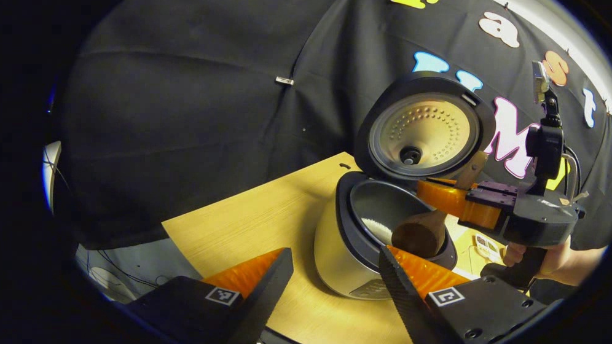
> In terms of depth, which comes first from the camera: pixel (389, 45) or pixel (281, 231)?
A: pixel (389, 45) B: pixel (281, 231)
B: pixel (281, 231)
> What is the distance between the camera and pixel (340, 58)?
A: 8 centimetres B: 37 centimetres C: 18 centimetres D: 78 centimetres
D: 78 centimetres
> From this vantage point, how far off is pixel (196, 221)?
A: 49 centimetres B: 33 centimetres
B: 33 centimetres
> Give me the depth of pixel (346, 191).
A: 12 centimetres B: 20 centimetres C: 8 centimetres D: 31 centimetres
D: 31 centimetres
> Camera distance of pixel (475, 199)?
A: 21 centimetres B: 40 centimetres C: 11 centimetres D: 5 centimetres
C: 11 centimetres
> Kindly provide the distance between pixel (389, 45) and pixel (281, 231).
A: 56 centimetres B: 33 centimetres C: 20 centimetres D: 95 centimetres
D: 95 centimetres
